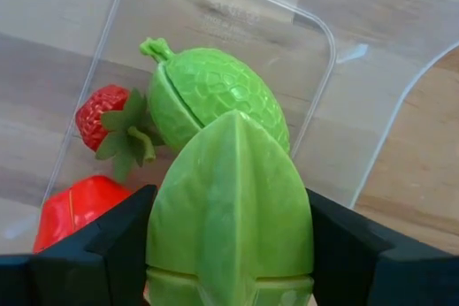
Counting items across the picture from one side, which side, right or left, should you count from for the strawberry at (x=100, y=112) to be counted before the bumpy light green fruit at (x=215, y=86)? left
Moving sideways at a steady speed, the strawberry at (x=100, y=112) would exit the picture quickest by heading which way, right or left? left
